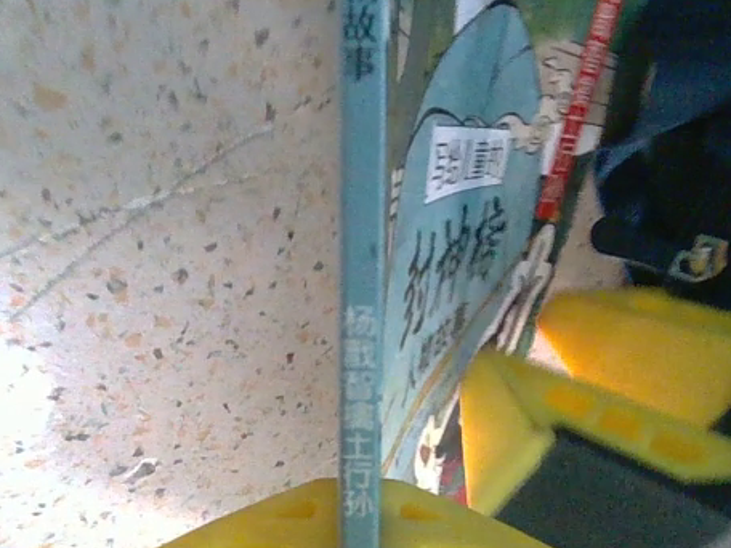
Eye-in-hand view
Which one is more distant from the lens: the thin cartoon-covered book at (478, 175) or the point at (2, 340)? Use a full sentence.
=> Of the thin cartoon-covered book at (478, 175) and the point at (2, 340), the camera is farther from the thin cartoon-covered book at (478, 175).
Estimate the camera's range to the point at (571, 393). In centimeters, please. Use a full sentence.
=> Relative to the camera, the point at (571, 393) sits at a depth of 14 centimetres.
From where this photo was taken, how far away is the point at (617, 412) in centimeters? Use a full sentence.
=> Looking through the camera, the point at (617, 412) is about 13 centimetres away.
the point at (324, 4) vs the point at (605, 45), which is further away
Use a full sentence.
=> Comparing how far the point at (324, 4) and the point at (605, 45) are from the camera, the farther is the point at (605, 45).
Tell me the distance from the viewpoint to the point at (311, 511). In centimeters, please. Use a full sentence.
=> From the lens, the point at (311, 511) is about 8 centimetres away.
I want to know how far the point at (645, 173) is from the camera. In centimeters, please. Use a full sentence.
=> In this image, the depth of the point at (645, 173) is roughly 21 centimetres.
